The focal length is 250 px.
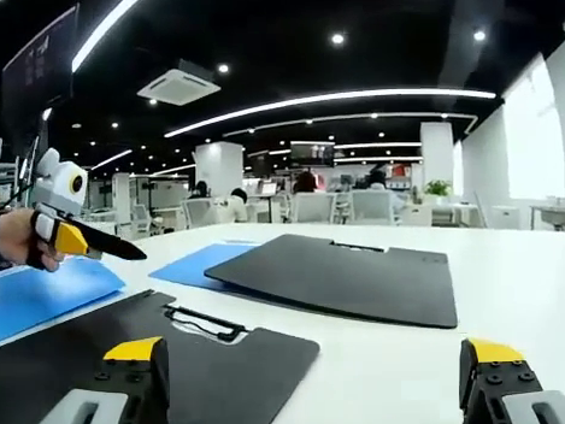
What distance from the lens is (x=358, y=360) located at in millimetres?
167

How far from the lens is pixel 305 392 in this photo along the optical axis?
138 millimetres

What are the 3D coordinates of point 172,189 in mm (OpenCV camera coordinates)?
(-2659, -566, 5763)

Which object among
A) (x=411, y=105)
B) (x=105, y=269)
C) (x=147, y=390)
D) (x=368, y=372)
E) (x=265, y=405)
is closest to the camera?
(x=147, y=390)

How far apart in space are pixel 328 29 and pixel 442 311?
3.229 meters

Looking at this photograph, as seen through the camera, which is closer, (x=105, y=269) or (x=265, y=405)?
(x=265, y=405)

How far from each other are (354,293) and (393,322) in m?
0.066

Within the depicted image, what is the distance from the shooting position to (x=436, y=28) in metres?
2.026

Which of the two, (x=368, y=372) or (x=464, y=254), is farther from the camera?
(x=464, y=254)

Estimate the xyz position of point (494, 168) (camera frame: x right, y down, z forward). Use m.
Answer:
(3.964, -0.938, 3.557)

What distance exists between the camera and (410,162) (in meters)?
5.613

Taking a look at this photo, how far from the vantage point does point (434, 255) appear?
1.242ft

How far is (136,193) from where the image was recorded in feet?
19.159

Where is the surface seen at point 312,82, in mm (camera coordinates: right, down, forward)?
(446, -2161, 3834)

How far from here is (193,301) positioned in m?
0.296

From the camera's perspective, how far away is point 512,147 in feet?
8.973

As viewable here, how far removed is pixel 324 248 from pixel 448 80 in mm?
4386

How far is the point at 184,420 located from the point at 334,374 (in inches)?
4.35

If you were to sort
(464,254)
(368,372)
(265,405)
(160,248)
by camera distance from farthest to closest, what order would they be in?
(160,248) > (464,254) > (368,372) > (265,405)

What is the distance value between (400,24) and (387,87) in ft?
5.466

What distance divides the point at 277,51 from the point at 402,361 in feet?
11.841

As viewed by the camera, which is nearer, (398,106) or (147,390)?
(147,390)

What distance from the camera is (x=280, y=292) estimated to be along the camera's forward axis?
287 millimetres
